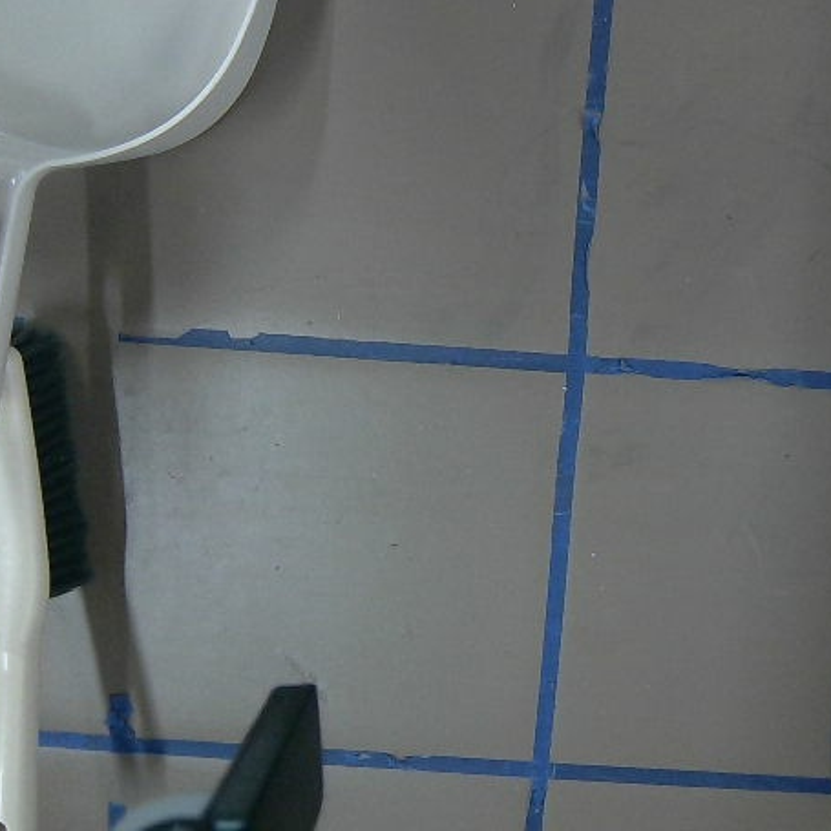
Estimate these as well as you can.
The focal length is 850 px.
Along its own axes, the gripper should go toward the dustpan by 24.4cm to the left and 19.9cm up.
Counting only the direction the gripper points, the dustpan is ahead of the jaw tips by 30.1cm.
